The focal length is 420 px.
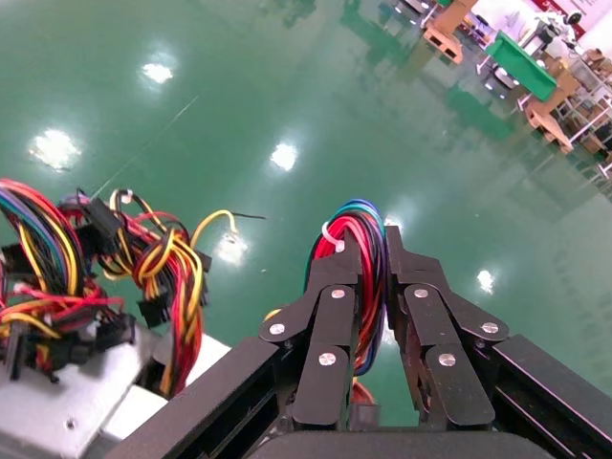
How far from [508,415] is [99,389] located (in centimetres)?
22.3

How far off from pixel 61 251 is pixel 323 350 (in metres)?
0.192

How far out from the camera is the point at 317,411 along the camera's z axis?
74 mm

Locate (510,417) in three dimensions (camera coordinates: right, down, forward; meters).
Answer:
(0.044, 0.041, 0.086)

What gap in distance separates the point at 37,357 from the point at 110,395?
0.137ft

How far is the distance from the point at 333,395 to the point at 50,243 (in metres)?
0.202

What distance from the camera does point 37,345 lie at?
225 millimetres

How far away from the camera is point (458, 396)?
2.93 inches

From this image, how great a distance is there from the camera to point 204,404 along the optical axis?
0.259 ft

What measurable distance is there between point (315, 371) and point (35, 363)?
0.678ft

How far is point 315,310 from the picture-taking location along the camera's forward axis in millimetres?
108

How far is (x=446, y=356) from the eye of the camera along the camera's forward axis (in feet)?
0.278

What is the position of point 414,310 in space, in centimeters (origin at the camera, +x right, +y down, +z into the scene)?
(2.7, 2.0, 10.2)

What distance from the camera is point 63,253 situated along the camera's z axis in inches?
9.04

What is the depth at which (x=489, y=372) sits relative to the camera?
0.091 metres

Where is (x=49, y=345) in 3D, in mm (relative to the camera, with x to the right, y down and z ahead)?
(-132, 60, 227)

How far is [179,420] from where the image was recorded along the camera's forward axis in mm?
76
